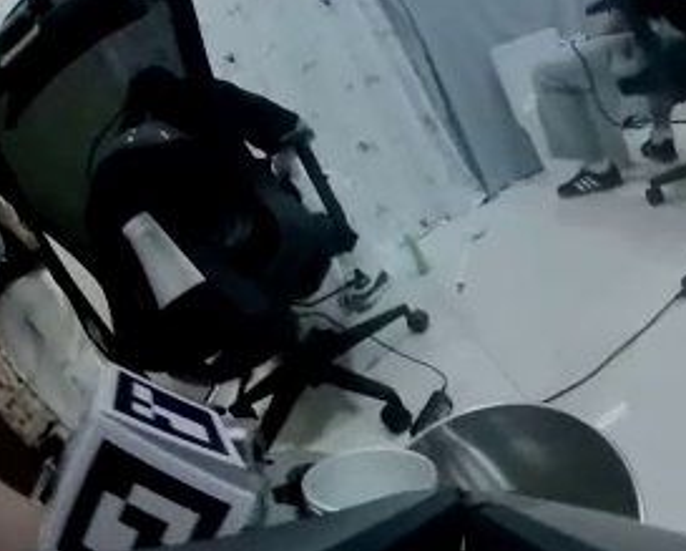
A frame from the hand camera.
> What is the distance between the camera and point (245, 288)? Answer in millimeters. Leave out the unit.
669
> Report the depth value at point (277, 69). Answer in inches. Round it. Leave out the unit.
70
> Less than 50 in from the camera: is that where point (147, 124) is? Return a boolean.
True
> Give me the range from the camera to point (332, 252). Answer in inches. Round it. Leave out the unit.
34
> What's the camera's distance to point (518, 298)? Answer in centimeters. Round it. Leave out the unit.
94
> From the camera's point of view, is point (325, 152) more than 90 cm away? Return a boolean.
True
